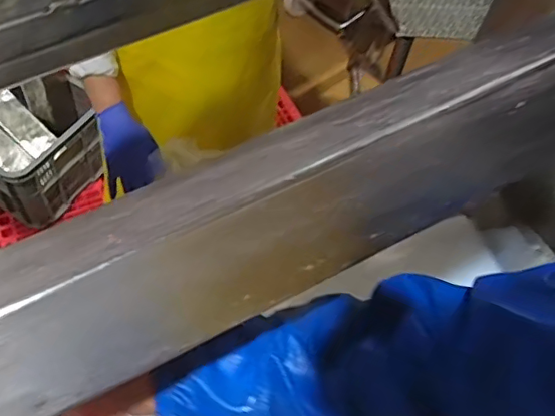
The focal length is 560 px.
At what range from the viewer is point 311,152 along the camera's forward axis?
35.0 cm

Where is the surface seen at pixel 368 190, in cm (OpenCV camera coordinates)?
(5.2, -1.0, 35.3)

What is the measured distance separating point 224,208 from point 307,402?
0.19m

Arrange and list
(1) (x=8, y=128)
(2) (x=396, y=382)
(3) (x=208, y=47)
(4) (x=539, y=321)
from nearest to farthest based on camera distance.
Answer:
1. (4) (x=539, y=321)
2. (2) (x=396, y=382)
3. (3) (x=208, y=47)
4. (1) (x=8, y=128)

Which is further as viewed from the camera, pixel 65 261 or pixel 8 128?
pixel 8 128

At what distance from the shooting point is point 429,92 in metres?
0.38

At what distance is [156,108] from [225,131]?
133mm

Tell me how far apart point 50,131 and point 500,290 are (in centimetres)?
138.4

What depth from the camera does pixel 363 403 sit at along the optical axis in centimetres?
41.7

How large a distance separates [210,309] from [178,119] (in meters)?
0.71

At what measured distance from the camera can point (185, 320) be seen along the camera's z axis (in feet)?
1.05

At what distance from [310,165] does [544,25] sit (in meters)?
0.24

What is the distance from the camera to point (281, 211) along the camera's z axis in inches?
12.82

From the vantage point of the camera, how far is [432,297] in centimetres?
42.9

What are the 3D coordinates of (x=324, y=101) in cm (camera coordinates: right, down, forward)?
(15.0, -37.6, 206.0)

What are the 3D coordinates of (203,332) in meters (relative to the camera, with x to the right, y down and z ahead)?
(-0.046, 0.074, 0.329)

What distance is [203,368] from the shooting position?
0.42 m

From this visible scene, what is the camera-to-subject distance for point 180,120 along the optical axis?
994 millimetres

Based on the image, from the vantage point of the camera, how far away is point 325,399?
1.380 ft

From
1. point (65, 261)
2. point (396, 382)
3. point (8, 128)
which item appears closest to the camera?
point (65, 261)

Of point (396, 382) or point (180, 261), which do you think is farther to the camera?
point (396, 382)

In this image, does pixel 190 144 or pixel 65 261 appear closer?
pixel 65 261

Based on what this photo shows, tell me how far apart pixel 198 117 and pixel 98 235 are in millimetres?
704
